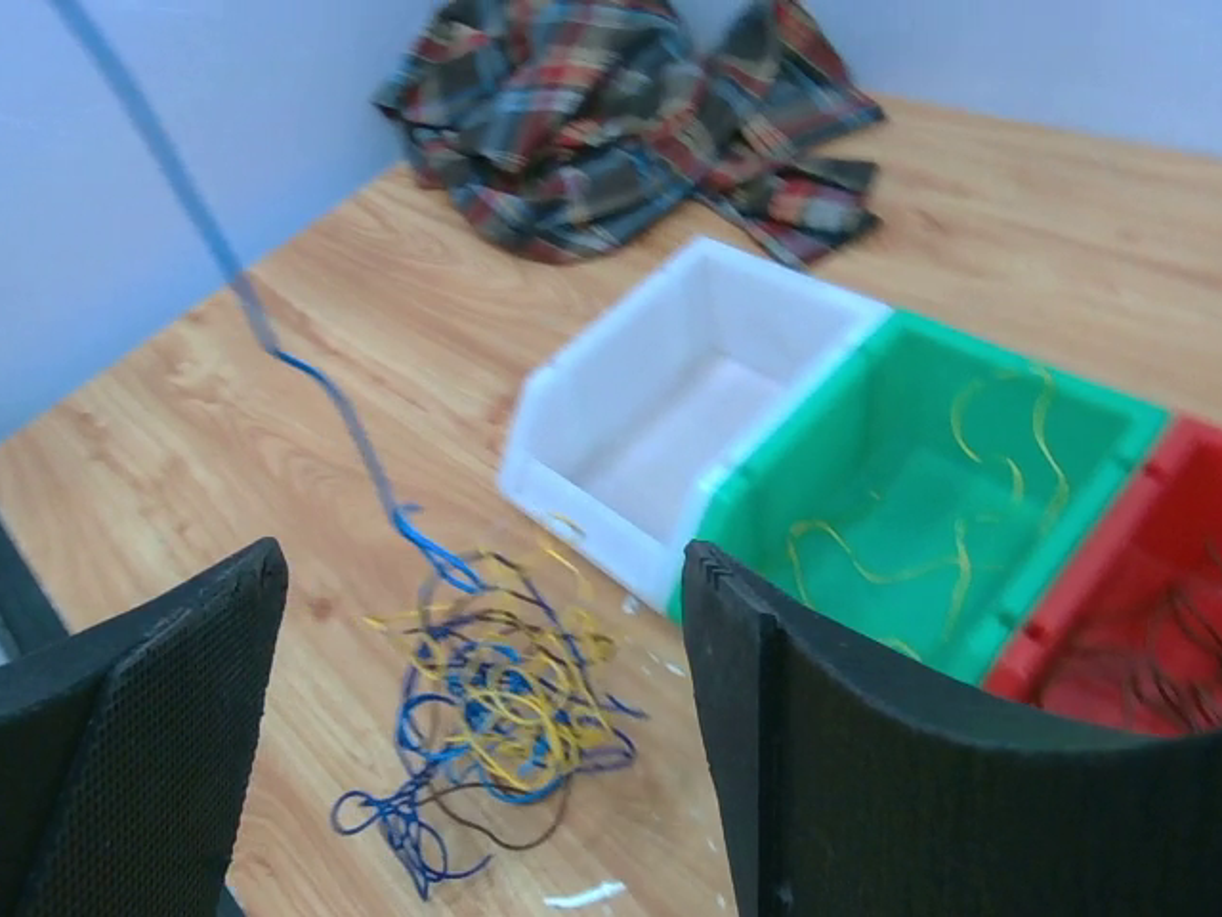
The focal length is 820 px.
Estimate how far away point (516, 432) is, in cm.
43.4
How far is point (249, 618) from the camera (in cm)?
12.7
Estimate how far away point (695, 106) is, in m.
0.616
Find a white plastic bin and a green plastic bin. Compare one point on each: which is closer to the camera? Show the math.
White plastic bin: at (652, 405), depth: about 49.6 cm
Green plastic bin: at (865, 482), depth: about 42.6 cm
Comparison: 42.6 < 49.6
Closer: green plastic bin
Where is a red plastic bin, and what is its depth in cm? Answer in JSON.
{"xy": [1219, 520], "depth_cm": 32.4}
